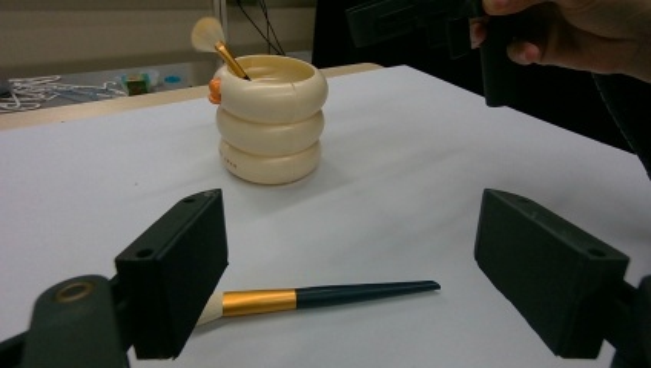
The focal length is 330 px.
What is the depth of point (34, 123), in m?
0.406
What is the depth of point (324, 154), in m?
0.380
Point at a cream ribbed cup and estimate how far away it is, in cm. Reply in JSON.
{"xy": [269, 131], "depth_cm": 28.1}
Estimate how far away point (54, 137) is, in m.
0.352
